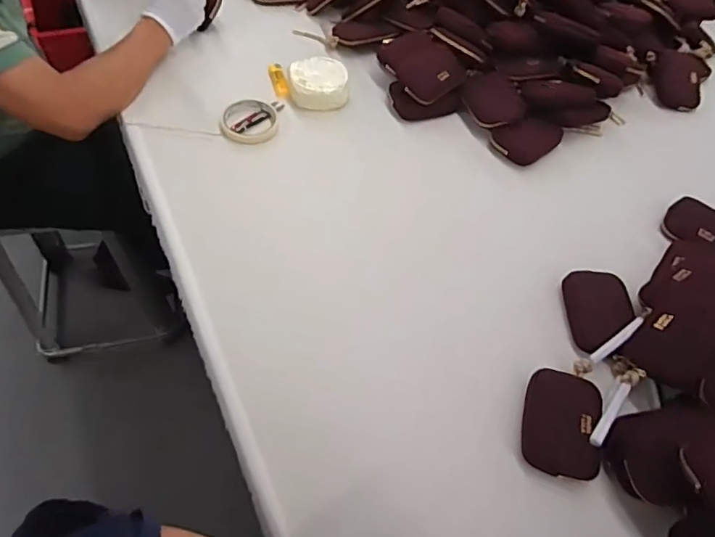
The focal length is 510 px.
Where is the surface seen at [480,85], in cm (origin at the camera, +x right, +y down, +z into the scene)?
(20.5, -30.5, 85.3)

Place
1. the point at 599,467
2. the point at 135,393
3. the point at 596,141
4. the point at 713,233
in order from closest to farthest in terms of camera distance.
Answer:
the point at 599,467, the point at 713,233, the point at 596,141, the point at 135,393

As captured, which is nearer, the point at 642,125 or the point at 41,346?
the point at 642,125

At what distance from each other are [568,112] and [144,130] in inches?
26.74

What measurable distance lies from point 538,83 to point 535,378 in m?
0.529

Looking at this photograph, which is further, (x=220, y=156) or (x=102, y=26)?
(x=102, y=26)

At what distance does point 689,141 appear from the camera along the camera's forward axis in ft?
2.998

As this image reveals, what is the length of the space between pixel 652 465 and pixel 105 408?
52.11 inches

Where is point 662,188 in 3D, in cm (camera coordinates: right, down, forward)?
(48.3, -12.7, 81.0)

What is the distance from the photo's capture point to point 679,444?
19.48 inches

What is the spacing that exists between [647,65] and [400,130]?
527mm

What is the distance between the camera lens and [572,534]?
0.518 m

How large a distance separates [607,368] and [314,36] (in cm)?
77.6

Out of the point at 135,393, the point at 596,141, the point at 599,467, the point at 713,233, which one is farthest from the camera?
the point at 135,393

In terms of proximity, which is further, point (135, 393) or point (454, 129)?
point (135, 393)

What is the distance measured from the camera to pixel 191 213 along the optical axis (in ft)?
2.341

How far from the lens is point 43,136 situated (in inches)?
35.42

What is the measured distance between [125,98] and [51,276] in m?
0.943

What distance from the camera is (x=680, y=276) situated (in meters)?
0.657

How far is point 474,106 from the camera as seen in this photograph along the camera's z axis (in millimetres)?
845

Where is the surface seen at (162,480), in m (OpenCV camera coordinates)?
(-0.507, 0.548, 1.324)

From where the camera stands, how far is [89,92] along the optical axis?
77.7 centimetres

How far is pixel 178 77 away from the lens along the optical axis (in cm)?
87.1
